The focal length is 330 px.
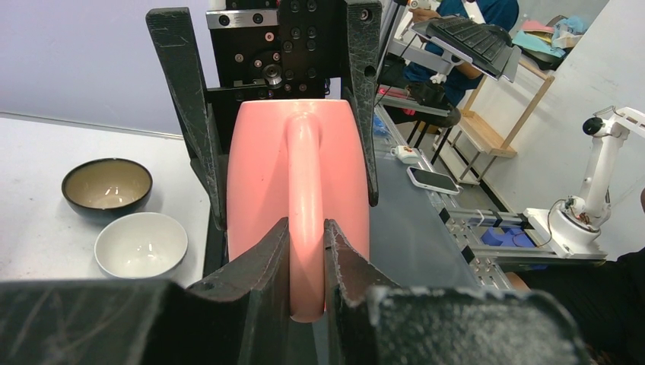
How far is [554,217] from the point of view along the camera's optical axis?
833 millimetres

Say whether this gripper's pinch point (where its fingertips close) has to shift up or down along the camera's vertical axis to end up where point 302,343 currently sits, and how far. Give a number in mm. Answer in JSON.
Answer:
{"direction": "down", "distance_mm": 212}

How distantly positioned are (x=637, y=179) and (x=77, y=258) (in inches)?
97.17

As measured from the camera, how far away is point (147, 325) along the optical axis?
3.1cm

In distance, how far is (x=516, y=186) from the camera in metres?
2.543

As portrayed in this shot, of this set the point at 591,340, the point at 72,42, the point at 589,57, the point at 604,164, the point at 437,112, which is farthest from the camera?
the point at 589,57

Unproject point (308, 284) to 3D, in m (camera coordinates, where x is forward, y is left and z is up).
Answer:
(0.121, 0.005, -0.036)

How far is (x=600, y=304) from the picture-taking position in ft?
2.594

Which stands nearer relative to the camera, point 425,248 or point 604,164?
point 425,248

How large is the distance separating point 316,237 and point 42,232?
0.568m

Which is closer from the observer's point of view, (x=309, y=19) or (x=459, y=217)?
(x=309, y=19)

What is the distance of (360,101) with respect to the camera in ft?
0.658

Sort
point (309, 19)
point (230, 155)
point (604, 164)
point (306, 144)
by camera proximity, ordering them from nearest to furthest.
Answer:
1. point (306, 144)
2. point (230, 155)
3. point (309, 19)
4. point (604, 164)

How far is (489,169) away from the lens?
2.783 m

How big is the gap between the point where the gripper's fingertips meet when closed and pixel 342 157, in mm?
36

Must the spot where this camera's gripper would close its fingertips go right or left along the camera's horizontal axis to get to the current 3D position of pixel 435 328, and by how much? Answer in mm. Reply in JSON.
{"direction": "right", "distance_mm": 16}

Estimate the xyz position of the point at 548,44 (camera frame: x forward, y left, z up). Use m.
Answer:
(2.382, -1.665, 1.041)

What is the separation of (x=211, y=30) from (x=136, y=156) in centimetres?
57.7

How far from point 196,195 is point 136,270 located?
193mm

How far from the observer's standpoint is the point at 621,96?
1928 mm

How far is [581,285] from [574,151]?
68.87 inches

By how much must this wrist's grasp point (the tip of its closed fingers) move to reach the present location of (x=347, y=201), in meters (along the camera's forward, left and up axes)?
(0.013, -0.018, 0.009)

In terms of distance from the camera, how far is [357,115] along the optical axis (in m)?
0.199

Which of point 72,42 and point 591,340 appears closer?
point 72,42

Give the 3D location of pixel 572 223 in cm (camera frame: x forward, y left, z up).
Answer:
(80.2, -62.1, -9.2)

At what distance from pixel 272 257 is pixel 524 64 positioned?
2896 mm

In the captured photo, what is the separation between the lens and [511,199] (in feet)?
8.435
